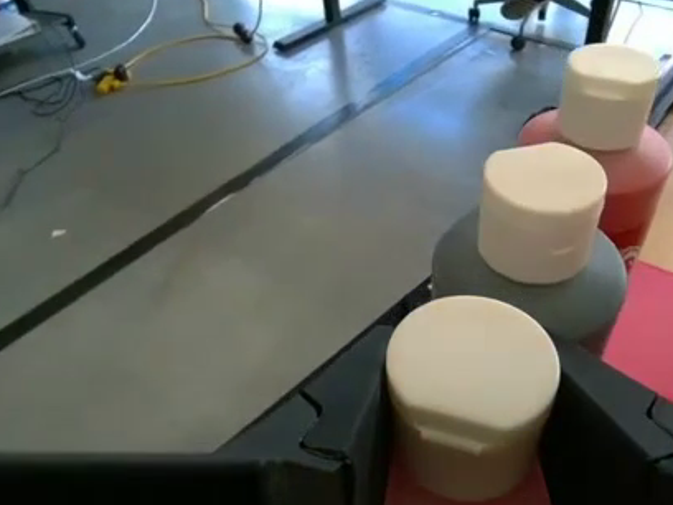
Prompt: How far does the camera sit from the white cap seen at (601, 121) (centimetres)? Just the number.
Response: 14.7

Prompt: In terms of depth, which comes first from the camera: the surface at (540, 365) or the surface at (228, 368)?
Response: surface at (540, 365)

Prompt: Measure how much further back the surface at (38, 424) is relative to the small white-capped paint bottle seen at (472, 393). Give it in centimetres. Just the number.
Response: 120.2

